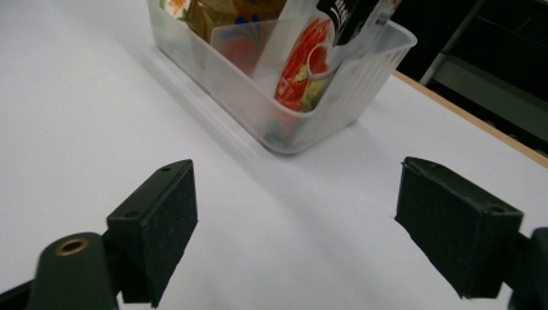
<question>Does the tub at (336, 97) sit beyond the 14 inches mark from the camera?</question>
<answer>Nope.</answer>
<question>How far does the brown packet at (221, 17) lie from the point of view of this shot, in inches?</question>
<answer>I'd say 9.0 inches.</answer>
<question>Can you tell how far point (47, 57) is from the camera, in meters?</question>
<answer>It's 0.253 meters away.</answer>
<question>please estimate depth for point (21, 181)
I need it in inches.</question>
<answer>Somewhere near 6.6 inches.</answer>
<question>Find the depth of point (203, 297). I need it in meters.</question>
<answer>It's roughly 0.148 meters from the lens.</answer>
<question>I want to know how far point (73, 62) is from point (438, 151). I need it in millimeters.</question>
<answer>Around 370 millimeters.</answer>
